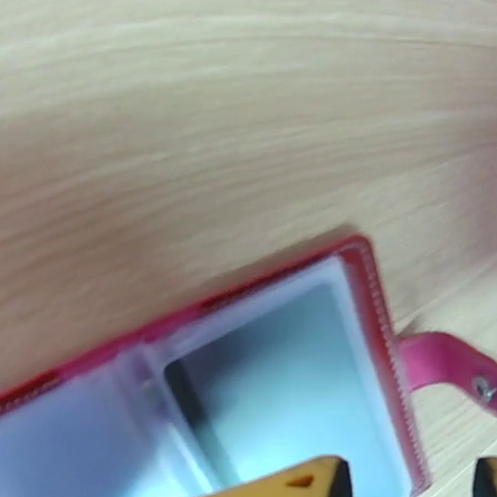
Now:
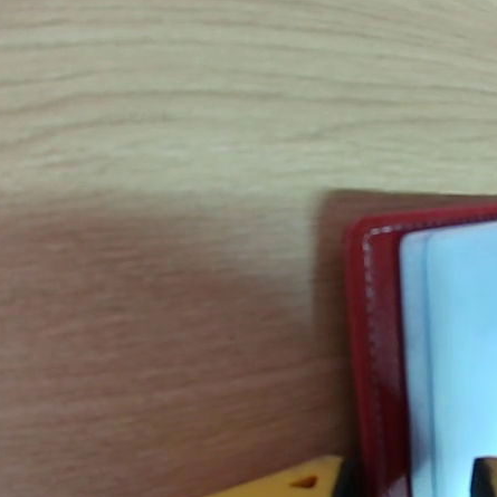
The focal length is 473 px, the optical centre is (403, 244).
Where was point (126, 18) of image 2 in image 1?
out of view
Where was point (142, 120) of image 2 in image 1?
out of view
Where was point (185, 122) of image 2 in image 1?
out of view
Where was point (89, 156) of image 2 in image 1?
out of view
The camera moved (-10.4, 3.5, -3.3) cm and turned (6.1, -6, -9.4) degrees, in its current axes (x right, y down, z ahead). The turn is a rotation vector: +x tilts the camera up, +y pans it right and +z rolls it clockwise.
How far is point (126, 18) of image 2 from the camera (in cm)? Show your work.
Match in image 1: out of view, so can't triangulate
Estimated depth ≈ 6.2 cm
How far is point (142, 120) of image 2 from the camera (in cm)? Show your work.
Match in image 1: out of view, so can't triangulate
Estimated depth ≈ 6.7 cm
